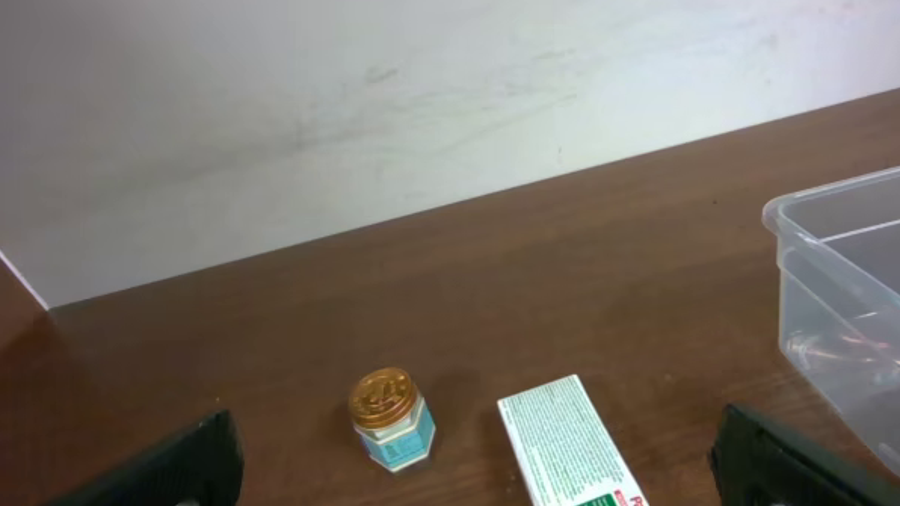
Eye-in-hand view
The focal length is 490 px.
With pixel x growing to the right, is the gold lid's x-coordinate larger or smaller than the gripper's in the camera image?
smaller
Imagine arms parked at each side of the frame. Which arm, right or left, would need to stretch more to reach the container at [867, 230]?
left
